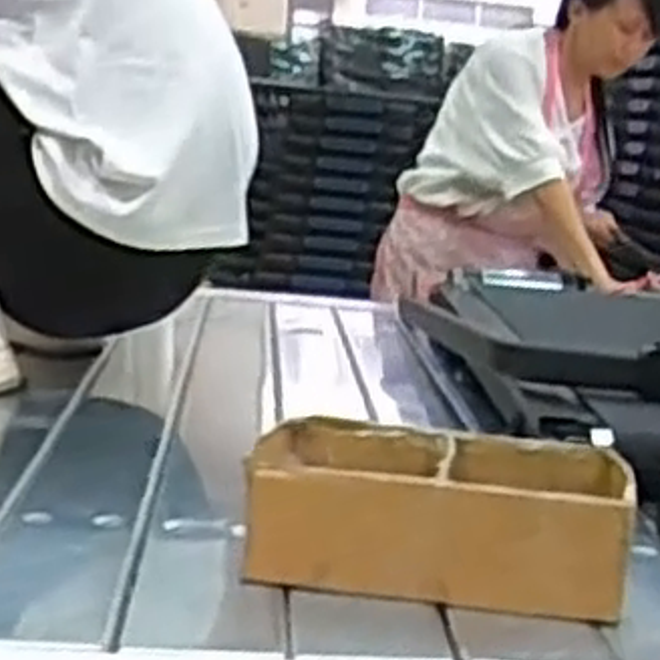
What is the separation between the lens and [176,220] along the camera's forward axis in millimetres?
1374

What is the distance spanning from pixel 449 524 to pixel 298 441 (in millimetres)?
203

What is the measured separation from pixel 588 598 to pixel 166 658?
0.909 ft

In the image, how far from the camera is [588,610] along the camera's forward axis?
2.851 ft

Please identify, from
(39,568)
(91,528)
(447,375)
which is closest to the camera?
(39,568)

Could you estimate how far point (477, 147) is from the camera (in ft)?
8.60

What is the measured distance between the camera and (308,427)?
104.8 centimetres

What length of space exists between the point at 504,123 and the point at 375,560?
5.938ft

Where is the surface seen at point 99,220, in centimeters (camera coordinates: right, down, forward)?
(-22.7, -10.9, 136.5)

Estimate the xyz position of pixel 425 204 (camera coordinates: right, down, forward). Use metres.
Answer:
(0.192, -0.252, 2.697)

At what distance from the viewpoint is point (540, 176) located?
250.2 centimetres

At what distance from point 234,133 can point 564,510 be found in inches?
29.78

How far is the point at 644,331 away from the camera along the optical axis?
2.04m

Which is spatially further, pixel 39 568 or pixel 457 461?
pixel 457 461

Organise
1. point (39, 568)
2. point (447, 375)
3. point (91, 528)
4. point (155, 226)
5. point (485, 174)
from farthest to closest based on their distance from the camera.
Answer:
point (485, 174), point (447, 375), point (155, 226), point (91, 528), point (39, 568)

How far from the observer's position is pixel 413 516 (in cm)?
86.8

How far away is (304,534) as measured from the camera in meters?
0.89

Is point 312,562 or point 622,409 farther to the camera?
point 622,409

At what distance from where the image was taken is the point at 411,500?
2.841 feet

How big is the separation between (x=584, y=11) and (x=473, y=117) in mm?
305

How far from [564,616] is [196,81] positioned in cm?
76.5

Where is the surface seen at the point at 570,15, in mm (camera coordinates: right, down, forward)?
(478, -627, 2661)

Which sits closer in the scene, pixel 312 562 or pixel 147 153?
pixel 312 562
